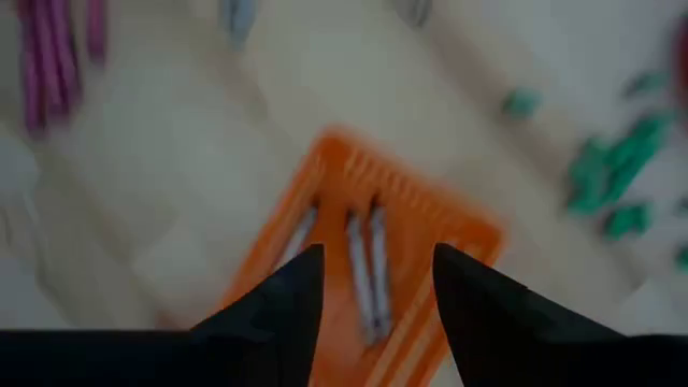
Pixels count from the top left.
<question>fingers to the orange basket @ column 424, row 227 how far
[A] 396 mm [B] 132 mm [C] 229 mm [D] 685 mm</question>
<answer>[B]</answer>
